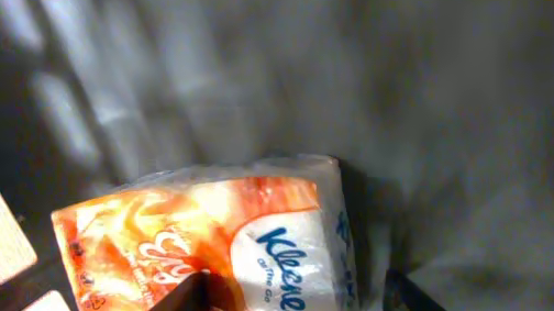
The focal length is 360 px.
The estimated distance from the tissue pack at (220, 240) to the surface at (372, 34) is 58 mm.
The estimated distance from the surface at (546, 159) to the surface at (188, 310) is 89 mm.
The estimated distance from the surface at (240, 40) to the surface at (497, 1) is 58 mm.
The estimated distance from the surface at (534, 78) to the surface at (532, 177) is 23 mm.
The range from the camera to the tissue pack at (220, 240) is 82 mm.
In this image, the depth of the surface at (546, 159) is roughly 78 mm.
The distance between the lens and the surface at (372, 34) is 81 mm.
